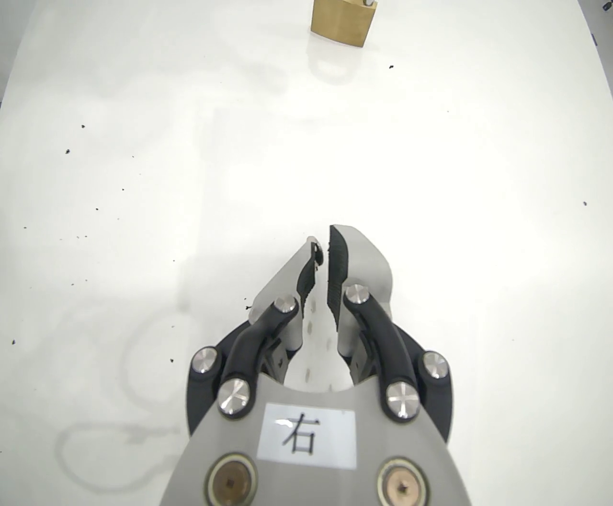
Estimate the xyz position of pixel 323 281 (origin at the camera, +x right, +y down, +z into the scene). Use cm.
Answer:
(0.9, 2.4, 15.1)

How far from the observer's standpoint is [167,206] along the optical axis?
0.488ft

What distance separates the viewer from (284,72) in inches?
6.52

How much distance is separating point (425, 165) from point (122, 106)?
8.93 inches

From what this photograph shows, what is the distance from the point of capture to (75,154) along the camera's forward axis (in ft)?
0.48

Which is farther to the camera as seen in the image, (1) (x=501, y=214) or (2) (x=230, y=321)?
(1) (x=501, y=214)

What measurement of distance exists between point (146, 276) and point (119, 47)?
18.2 cm

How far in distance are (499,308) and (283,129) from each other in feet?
0.65

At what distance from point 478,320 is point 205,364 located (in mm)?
171

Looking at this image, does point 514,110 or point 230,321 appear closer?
point 230,321

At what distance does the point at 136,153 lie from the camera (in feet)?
0.50

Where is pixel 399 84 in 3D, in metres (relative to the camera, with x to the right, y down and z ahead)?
(0.069, -0.125, 0.173)

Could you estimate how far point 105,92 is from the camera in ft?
0.51

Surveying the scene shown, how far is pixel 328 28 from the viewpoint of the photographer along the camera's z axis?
16.7cm

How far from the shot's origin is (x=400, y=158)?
0.543 ft

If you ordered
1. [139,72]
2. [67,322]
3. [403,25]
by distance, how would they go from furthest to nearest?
[403,25], [139,72], [67,322]

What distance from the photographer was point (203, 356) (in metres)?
0.07

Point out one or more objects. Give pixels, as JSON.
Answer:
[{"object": "small silver key", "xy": [317, 249]}]
